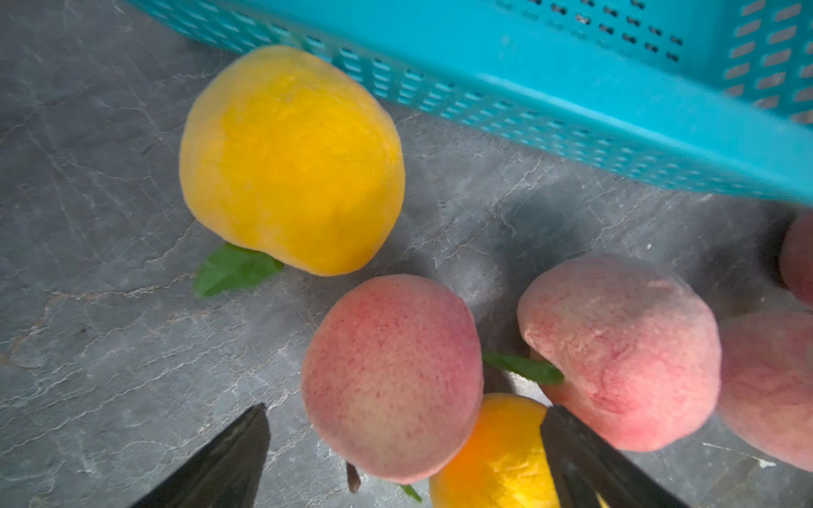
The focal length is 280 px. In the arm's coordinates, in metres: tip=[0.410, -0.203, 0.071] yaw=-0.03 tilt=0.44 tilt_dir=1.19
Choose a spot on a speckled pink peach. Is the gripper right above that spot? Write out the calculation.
Speckled pink peach: pixel (392, 378)
Going straight down, the gripper lands at: (403, 418)
Gap right in the picture ~ -0.004 m
Gap up in the picture ~ 0.016 m
Picture right, in the arm's axes = (cos(yaw), sin(yaw)) = (cos(-0.03), sin(-0.03)) = (1.000, -0.030)
Picture up, in the arm's axes = (-sin(yaw), cos(yaw)) = (0.030, 1.000)
Move = gap right * picture right + gap up * picture up = -0.004 * (1.000, -0.030) + 0.016 * (0.030, 1.000) = (-0.004, 0.016) m
New position = tip + move = (0.410, -0.203) + (-0.004, 0.016) = (0.406, -0.187) m
Distance to move = sqrt((-0.004)**2 + 0.016**2) = 0.016 m
Lined up (within 0.02 m)? 0.016 < 0.02, so yes
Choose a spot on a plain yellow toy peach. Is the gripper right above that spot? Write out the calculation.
Plain yellow toy peach: pixel (290, 158)
Going straight down, the gripper lands at: (403, 418)
Gap right in the picture ~ -0.033 m
Gap up in the picture ~ 0.078 m
Picture right, in the arm's axes = (cos(yaw), sin(yaw)) = (cos(-0.03), sin(-0.03)) = (1.000, -0.030)
Picture up, in the arm's axes = (-sin(yaw), cos(yaw)) = (0.030, 1.000)
Move = gap right * picture right + gap up * picture up = -0.033 * (1.000, -0.030) + 0.078 * (0.030, 1.000) = (-0.031, 0.079) m
New position = tip + move = (0.410, -0.203) + (-0.031, 0.079) = (0.379, -0.124) m
Distance to move = sqrt((-0.031)**2 + 0.079**2) = 0.085 m
Lined up (within 0.02 m)? 0.085 >= 0.02, so no
